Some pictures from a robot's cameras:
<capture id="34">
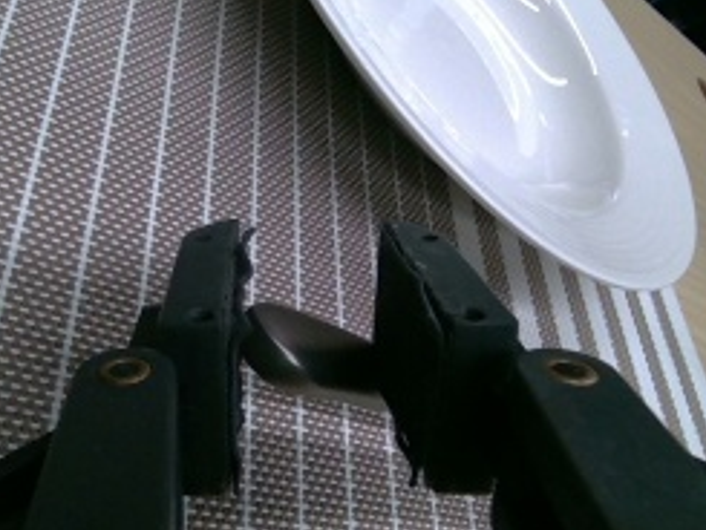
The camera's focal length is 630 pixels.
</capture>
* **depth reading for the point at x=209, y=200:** 0.139 m.
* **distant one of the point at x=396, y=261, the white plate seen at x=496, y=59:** The white plate seen at x=496, y=59.
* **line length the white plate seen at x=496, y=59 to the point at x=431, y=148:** 0.144 m.
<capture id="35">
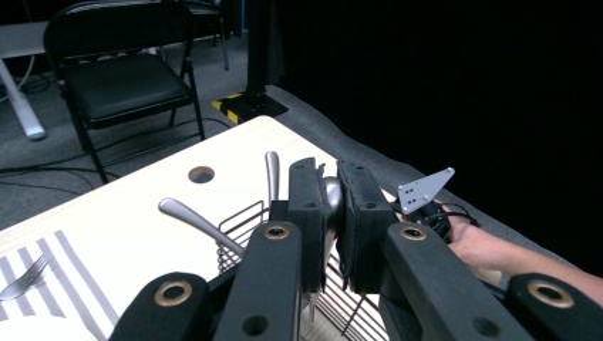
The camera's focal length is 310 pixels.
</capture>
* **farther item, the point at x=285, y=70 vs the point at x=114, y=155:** The point at x=285, y=70.
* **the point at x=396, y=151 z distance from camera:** 1.514 m.
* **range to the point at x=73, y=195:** 1.295 m.
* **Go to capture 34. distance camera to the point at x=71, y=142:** 0.120 m.
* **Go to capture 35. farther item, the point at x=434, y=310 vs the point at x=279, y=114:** The point at x=279, y=114.
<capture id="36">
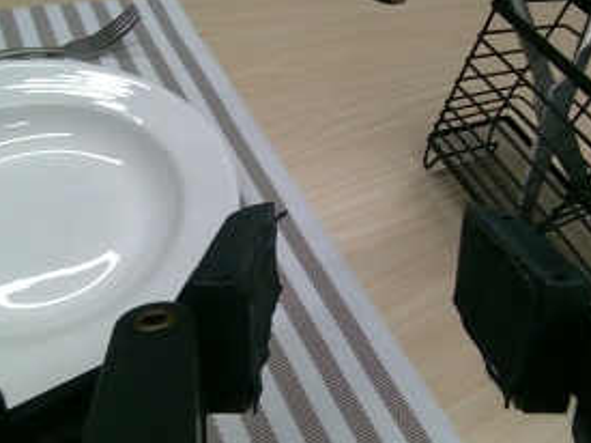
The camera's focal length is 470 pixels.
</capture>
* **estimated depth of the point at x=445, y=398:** 0.242 m.
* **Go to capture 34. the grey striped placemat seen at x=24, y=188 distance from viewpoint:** 0.109 m.
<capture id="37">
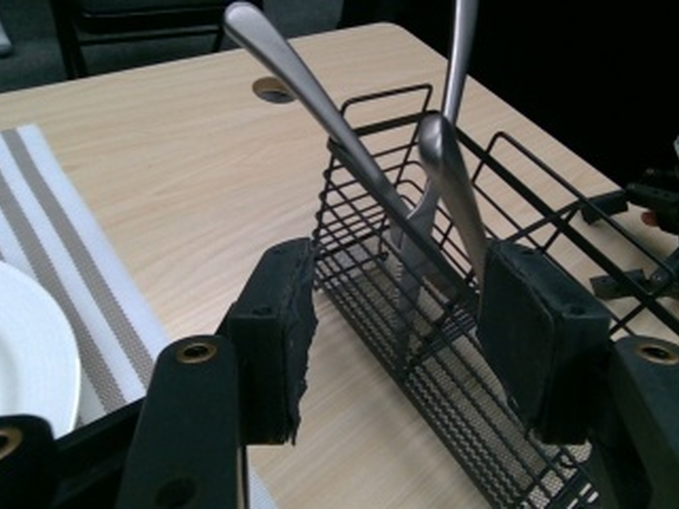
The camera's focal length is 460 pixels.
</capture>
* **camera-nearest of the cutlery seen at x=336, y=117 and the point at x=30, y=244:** The cutlery seen at x=336, y=117.
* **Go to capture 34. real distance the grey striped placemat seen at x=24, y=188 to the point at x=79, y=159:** 0.014 m.
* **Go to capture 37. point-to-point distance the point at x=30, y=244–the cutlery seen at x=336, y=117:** 0.236 m.
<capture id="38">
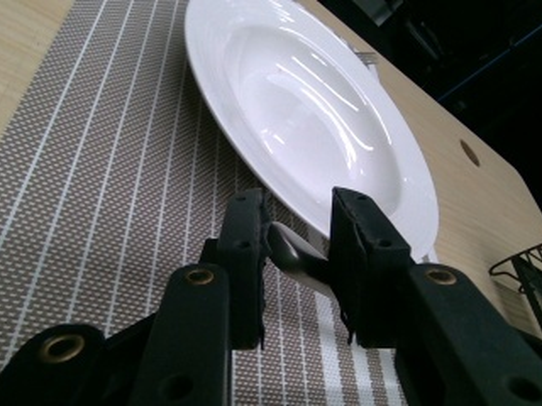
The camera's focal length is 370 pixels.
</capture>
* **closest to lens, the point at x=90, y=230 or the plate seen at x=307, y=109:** The point at x=90, y=230.
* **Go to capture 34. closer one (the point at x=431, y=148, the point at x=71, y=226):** The point at x=71, y=226.
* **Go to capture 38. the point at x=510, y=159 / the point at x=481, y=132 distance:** 0.211 m.
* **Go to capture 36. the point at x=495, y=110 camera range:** 0.388 m.
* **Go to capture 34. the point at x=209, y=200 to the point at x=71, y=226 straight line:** 0.034 m.
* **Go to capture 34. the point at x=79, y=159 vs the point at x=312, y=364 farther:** The point at x=79, y=159.
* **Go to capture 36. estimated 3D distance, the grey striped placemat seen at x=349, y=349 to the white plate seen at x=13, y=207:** 0.201 m.
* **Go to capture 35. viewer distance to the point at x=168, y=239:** 0.483 m.
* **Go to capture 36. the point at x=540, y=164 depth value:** 0.262 m.
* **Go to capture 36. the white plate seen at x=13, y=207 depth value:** 0.270 m.
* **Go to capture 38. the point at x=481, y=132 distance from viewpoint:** 1.705 m.
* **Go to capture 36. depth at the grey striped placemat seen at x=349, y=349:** 0.252 m.
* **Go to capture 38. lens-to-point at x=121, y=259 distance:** 0.138 m.
